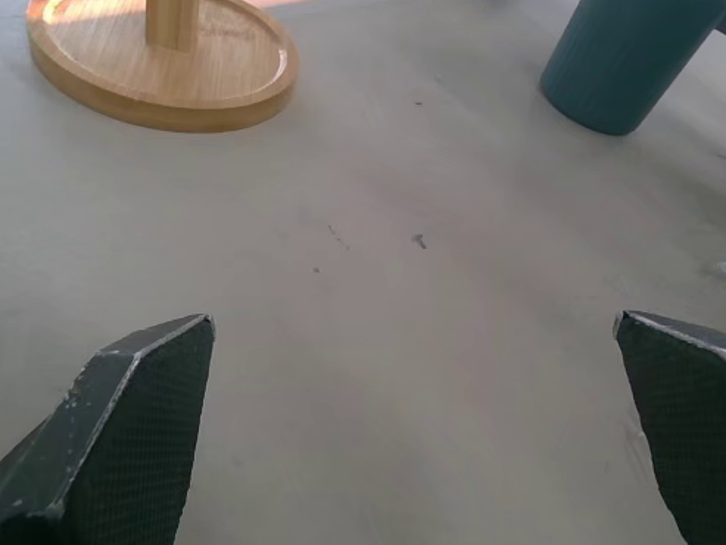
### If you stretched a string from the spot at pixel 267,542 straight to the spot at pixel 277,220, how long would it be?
The distance from the spot at pixel 267,542 to the spot at pixel 277,220 is 13cm.

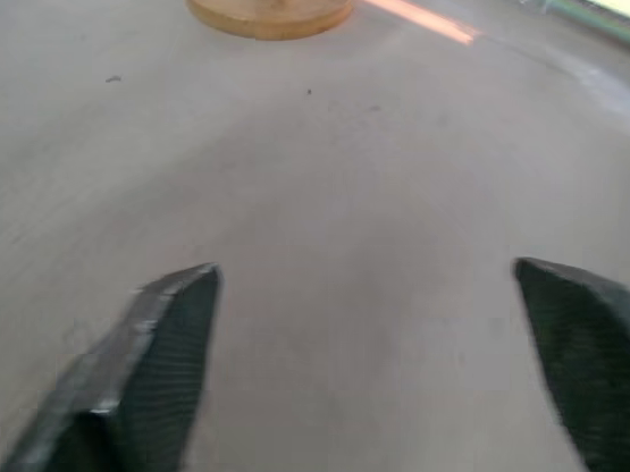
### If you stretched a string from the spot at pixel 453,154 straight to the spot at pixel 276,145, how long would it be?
The distance from the spot at pixel 453,154 to the spot at pixel 276,145 is 9cm.

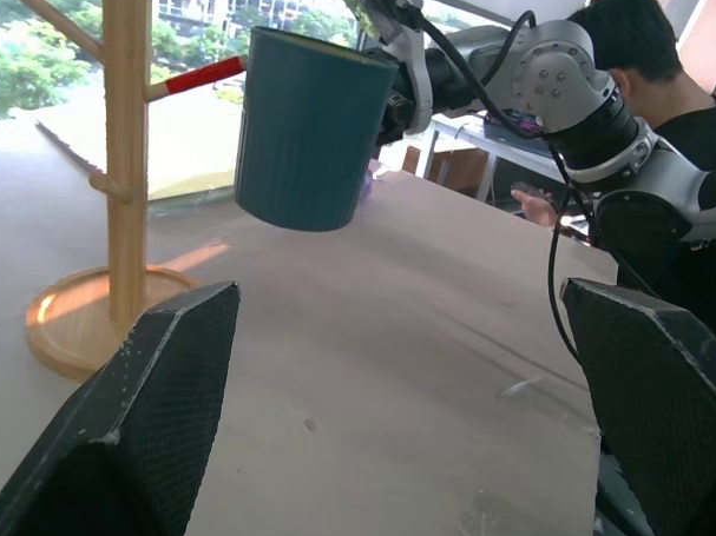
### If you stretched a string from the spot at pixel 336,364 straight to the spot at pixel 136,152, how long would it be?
The distance from the spot at pixel 336,364 to the spot at pixel 136,152 is 19cm.

